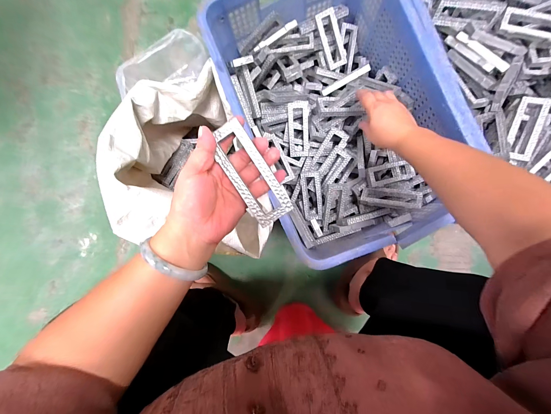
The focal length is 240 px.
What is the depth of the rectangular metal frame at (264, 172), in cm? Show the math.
Edges: (219, 127), (278, 219)
Actual size ≈ 11.6 cm
Size in pixels = √((278 − 219)² + (219 − 127)²) = 109 px
Distance = focal length × actual size / size in pixels = 240 × 11.6 / 109 = 25.5 cm
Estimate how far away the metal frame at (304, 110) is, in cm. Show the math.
Edges: (298, 100), (298, 157)
Actual size ≈ 12.3 cm
Size in pixels = 157 − 100 = 57 px
Distance = focal length × actual size / size in pixels = 240 × 12.3 / 57 = 51.8 cm
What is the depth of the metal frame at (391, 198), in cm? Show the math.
Edges: (360, 195), (422, 202)
Actual size ≈ 12.8 cm
Size in pixels = √((422 − 360)² + (202 − 195)²) = 62 px
Distance = focal length × actual size / size in pixels = 240 × 12.8 / 62 = 49.5 cm
